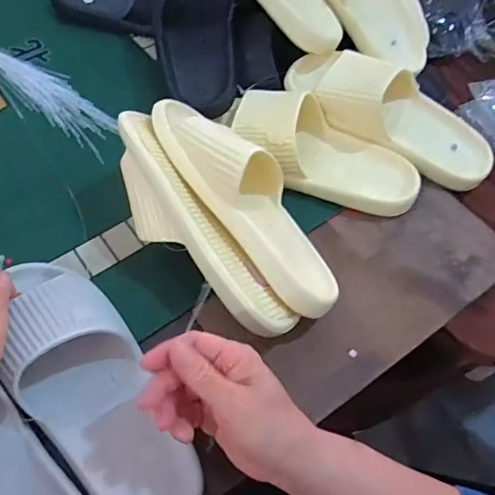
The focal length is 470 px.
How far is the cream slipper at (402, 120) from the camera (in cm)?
52.6
